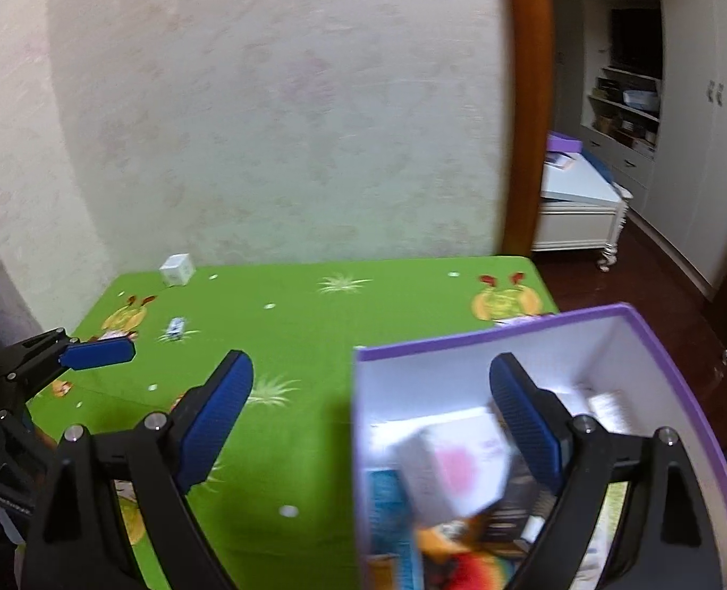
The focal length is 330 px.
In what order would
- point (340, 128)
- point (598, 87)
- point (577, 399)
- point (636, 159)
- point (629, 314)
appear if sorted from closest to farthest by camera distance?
point (629, 314), point (577, 399), point (340, 128), point (636, 159), point (598, 87)

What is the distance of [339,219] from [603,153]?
2.57 metres

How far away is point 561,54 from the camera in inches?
76.74

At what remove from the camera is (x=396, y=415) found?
283 mm

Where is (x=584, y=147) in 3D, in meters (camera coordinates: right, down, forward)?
(1.902, -1.226, 2.118)

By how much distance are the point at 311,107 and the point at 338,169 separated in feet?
0.31

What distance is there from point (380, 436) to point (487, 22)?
48.6cm

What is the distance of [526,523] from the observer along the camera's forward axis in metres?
0.14

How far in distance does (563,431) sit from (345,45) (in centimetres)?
42.5

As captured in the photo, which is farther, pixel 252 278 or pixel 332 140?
pixel 252 278

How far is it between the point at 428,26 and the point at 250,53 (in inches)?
8.95

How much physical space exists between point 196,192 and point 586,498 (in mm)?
547

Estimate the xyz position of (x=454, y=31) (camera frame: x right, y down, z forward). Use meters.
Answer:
(0.110, -0.319, 0.291)

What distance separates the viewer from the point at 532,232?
0.46m

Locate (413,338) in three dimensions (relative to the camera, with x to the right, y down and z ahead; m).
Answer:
(0.058, 0.051, 0.377)

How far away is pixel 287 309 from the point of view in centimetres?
43.8

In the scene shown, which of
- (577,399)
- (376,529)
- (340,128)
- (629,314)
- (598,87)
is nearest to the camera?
(376,529)

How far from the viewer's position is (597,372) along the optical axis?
0.868 feet

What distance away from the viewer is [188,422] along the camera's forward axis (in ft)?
0.24

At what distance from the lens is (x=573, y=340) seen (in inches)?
9.42

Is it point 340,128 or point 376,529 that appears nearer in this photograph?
point 376,529

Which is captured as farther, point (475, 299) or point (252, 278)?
point (252, 278)

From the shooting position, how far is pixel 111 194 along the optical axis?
444 mm
